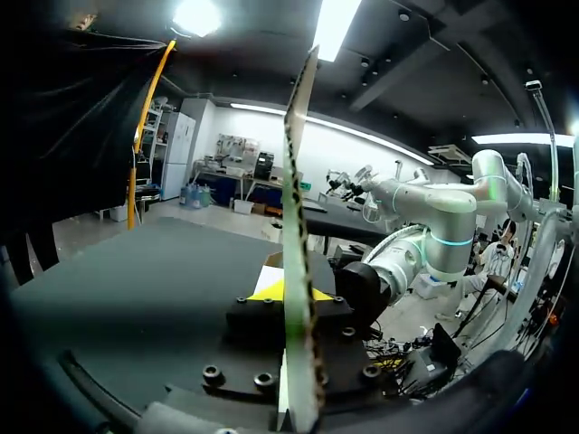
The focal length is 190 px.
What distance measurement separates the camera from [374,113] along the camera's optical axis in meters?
4.23

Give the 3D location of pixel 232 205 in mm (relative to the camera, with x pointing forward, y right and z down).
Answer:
(4200, -1340, -149)

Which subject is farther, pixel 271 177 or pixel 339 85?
pixel 271 177

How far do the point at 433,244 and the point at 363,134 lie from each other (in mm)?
4964

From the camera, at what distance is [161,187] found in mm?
3268

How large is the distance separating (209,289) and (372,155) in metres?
5.16

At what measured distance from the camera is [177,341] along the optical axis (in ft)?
0.64

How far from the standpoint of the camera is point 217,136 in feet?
14.64

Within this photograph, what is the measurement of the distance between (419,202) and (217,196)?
4450 mm

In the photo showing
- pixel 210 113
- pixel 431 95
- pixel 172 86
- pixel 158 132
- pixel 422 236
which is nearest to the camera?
pixel 422 236

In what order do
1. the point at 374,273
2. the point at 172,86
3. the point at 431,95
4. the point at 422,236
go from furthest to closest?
the point at 172,86 → the point at 431,95 → the point at 422,236 → the point at 374,273

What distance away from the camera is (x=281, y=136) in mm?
4536

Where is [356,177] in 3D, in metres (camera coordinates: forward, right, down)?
(2.225, 0.806, -0.425)

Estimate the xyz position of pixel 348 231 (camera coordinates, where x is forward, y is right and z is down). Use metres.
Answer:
(1.303, 0.406, 0.132)

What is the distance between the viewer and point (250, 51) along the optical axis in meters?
2.58

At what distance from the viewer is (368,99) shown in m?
3.23

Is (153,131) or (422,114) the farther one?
(422,114)

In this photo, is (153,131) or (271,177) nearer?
(153,131)

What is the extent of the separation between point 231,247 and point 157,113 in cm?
354.2

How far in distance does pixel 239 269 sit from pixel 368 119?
16.657ft

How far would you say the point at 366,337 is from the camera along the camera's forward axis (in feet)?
0.70

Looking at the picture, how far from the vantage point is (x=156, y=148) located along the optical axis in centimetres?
303.9

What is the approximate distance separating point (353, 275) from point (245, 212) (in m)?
3.96
